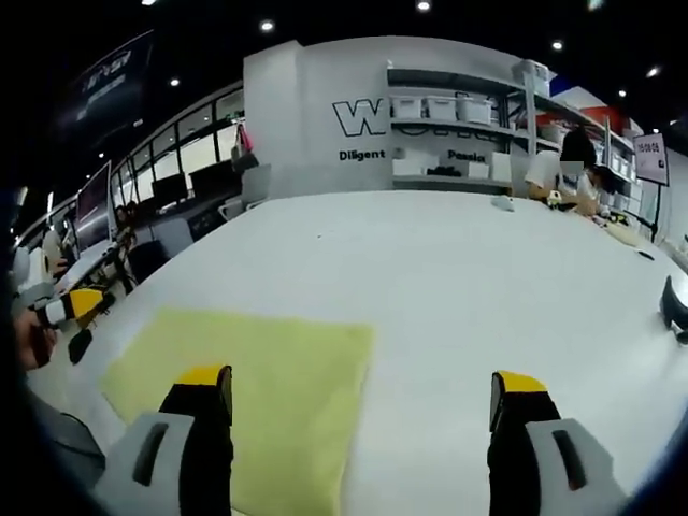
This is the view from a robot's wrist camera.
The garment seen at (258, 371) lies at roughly 20.5 centimeters from the camera.
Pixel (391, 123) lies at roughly 178.9 centimeters from the camera.
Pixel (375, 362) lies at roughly 21.2 centimeters from the camera.
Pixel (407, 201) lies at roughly 81.2 centimeters from the camera.
